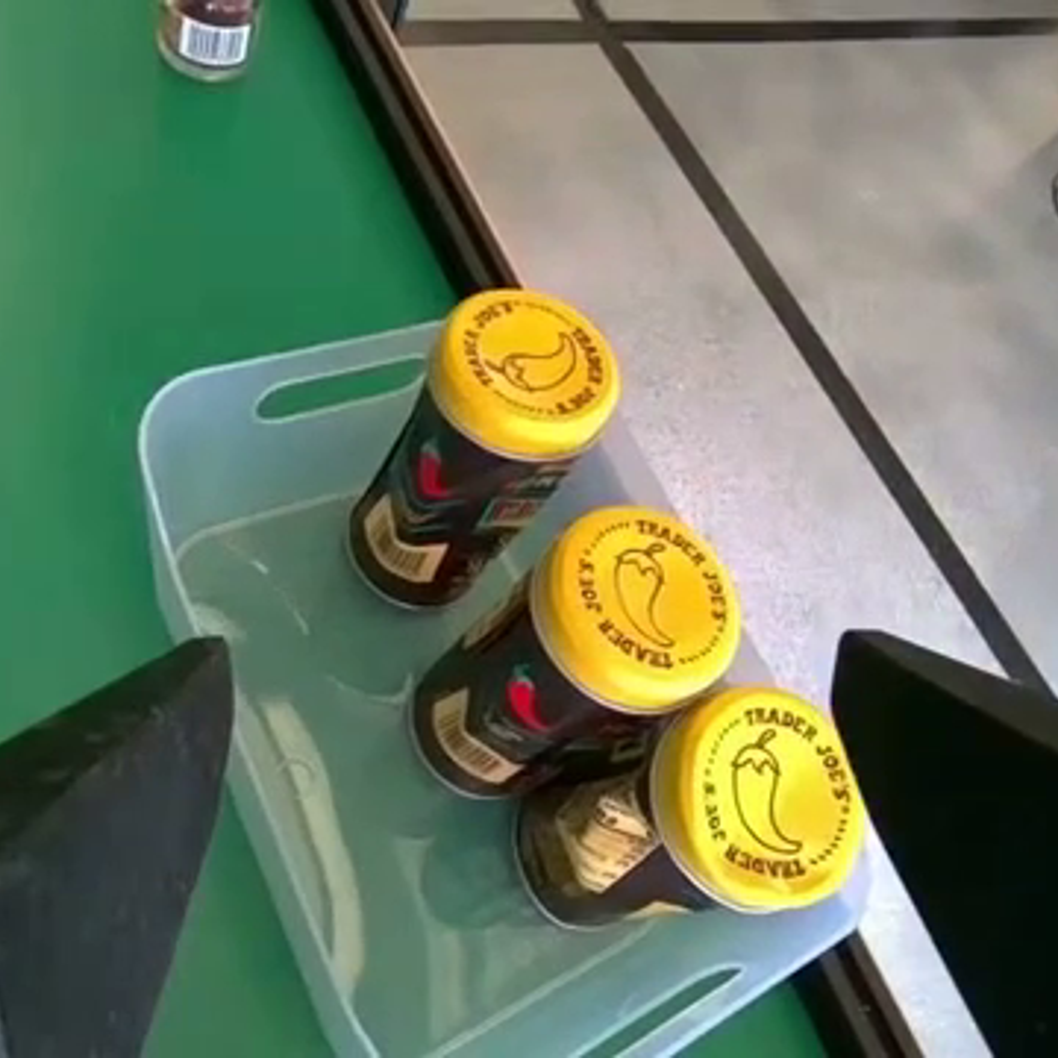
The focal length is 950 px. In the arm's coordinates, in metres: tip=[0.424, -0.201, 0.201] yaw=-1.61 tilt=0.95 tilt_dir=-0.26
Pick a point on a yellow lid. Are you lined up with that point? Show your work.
Yellow lid: at (524, 371)
Spot straight below the gripper: (288, 914)
Offset right in the image ≈ 0.037 m
Offset up in the image ≈ 0.122 m
Image right, in the arm's axes = (cos(yaw), sin(yaw)) = (cos(-1.61), sin(-1.61)) = (-0.039, -0.999)
Image up, in the arm's axes = (-sin(yaw), cos(yaw)) = (0.999, -0.039)
Move = offset right · image right + offset up · image up = 0.037 · (-0.039, -0.999) + 0.122 · (0.999, -0.039) = (0.120, -0.042) m
Target = tip + move = (0.424, -0.201) + (0.120, -0.042) = (0.544, -0.243) m
Distance to move = √(0.120² + (-0.042)²) = 0.127 m
Lined up (within 0.02 m)? 0.127 ≥ 0.02, so no
